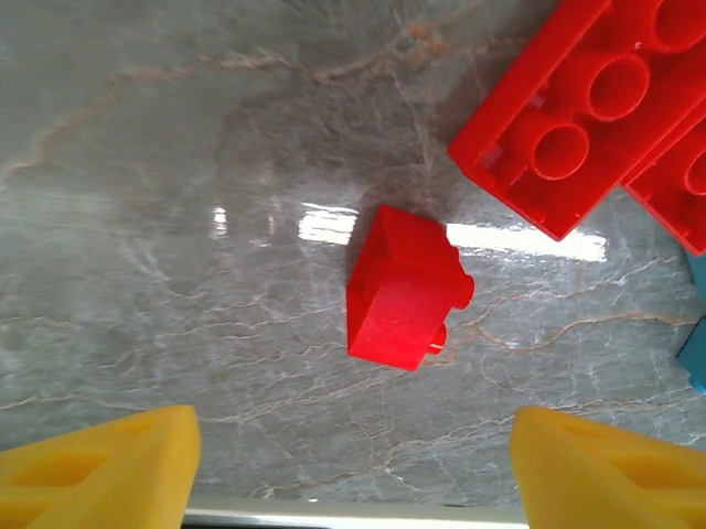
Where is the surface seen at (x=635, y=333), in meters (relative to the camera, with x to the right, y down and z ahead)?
(0.100, 0.024, 0.150)

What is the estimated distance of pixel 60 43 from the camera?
0.341 feet

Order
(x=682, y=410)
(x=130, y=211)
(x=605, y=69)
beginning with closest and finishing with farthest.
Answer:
(x=605, y=69) → (x=130, y=211) → (x=682, y=410)

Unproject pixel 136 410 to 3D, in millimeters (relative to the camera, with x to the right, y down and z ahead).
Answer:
(-81, 56, 166)

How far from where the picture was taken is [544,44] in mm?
94

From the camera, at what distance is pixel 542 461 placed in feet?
0.261

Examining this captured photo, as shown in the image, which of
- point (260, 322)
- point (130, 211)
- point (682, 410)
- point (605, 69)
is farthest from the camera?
point (682, 410)

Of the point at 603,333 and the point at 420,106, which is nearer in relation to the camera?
the point at 420,106

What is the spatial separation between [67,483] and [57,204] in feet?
0.280

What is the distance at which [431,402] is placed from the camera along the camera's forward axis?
0.165 m

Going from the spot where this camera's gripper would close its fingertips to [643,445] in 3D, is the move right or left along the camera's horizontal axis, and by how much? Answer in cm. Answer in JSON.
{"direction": "right", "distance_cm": 4.8}

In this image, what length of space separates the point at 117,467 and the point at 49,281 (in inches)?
3.84

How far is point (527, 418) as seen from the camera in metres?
0.086

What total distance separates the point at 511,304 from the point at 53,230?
0.144m

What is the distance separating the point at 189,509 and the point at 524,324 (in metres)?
0.169

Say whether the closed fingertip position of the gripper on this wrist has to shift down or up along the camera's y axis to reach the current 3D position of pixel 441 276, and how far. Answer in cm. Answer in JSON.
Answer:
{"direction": "up", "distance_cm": 3.2}

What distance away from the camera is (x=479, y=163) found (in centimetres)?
10.2

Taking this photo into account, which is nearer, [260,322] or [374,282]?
[374,282]

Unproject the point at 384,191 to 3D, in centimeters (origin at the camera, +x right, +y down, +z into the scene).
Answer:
(1.0, -2.1, 12.3)

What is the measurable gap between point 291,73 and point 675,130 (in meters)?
0.088

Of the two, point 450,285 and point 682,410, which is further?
point 682,410

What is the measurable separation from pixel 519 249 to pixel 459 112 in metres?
0.047

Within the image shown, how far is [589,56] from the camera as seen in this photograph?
89 mm

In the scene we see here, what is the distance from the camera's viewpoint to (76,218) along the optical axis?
0.126m

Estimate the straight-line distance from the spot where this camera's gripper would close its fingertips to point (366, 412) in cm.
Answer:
7.7

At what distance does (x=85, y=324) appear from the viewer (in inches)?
5.73

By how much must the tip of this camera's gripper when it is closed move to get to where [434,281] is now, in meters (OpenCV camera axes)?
(0.019, -0.031, 0.008)
